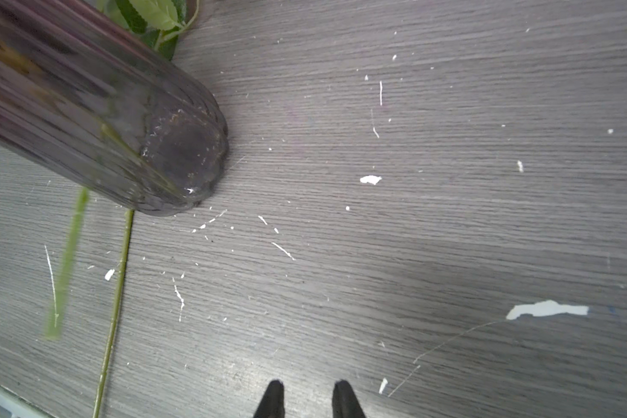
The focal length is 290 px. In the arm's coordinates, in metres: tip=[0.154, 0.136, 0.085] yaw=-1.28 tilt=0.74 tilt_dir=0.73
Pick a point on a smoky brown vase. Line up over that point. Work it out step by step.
Smoky brown vase: at (74, 104)
Where the gripper would land: (359, 347)
Error right in the image ≈ -0.130 m
Error up in the image ≈ 0.123 m
Image right, in the arm's axes = (cos(yaw), sin(yaw)) = (cos(-1.28), sin(-1.28)) = (0.287, -0.958)
Image up, in the arm's axes = (-sin(yaw), cos(yaw)) = (0.958, 0.287)
Move = error right · image right + error up · image up = -0.130 · (0.287, -0.958) + 0.123 · (0.958, 0.287) = (0.081, 0.160) m
New position = tip + move = (0.154, 0.136) + (0.081, 0.160) = (0.235, 0.296) m
Distance to move = √(0.081² + 0.160²) = 0.179 m
Lined up before moving (within 0.02 m)? 0.179 ≥ 0.02, so no
